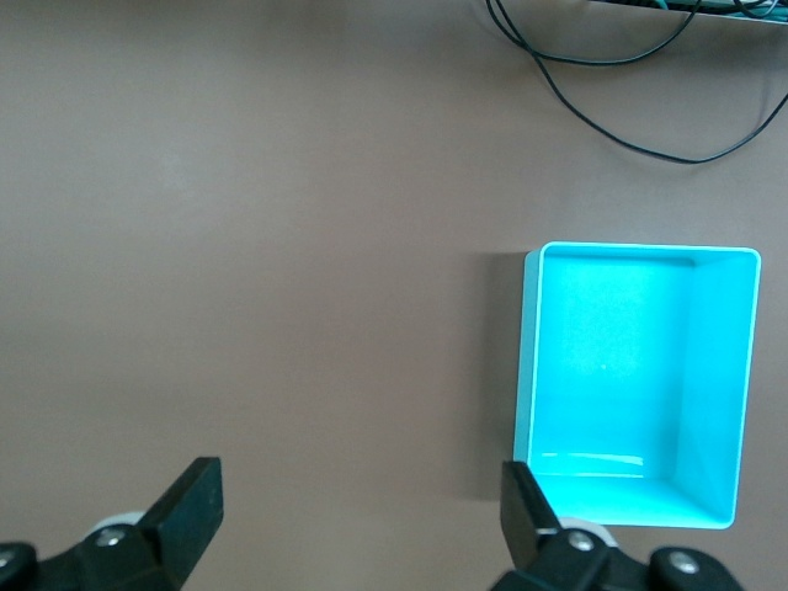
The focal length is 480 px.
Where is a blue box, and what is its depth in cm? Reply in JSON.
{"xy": [635, 339], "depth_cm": 61.7}
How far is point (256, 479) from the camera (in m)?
0.64
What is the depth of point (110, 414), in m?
0.63
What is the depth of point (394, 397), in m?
0.63
